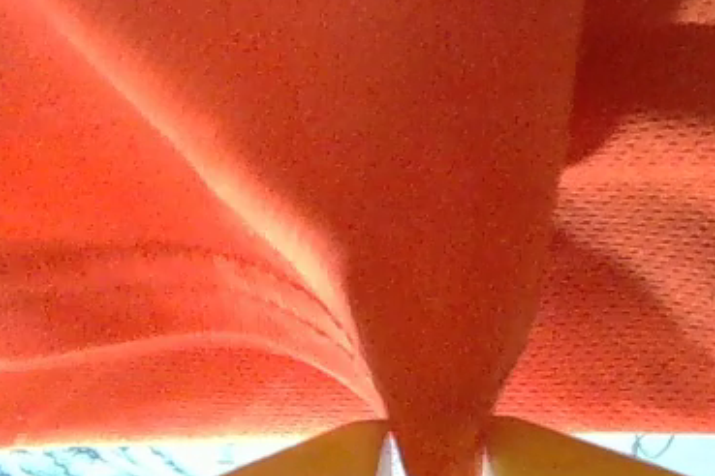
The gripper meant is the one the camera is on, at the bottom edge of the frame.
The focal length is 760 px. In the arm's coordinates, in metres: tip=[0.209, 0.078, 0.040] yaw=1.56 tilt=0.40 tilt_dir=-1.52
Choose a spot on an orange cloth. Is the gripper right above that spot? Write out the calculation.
Orange cloth: pixel (254, 80)
Where the gripper would land: (438, 450)
Offset right in the picture ~ -0.028 m
Offset up in the picture ~ 0.042 m
Picture right, in the arm's axes = (cos(yaw), sin(yaw)) = (cos(1.56), sin(1.56)) = (0.011, 1.000)
Picture up, in the arm's axes = (-sin(yaw), cos(yaw)) = (-1.000, 0.011)
Move = offset right * picture right + offset up * picture up = -0.028 * (0.011, 1.000) + 0.042 * (-1.000, 0.011) = (-0.042, -0.028) m
New position = tip + move = (0.209, 0.078) + (-0.042, -0.028) = (0.167, 0.050) m
Length of the move = sqrt((-0.042)**2 + (-0.028)**2) = 0.050 m
Lined up (within 0.02 m)? 0.050 >= 0.02, so no
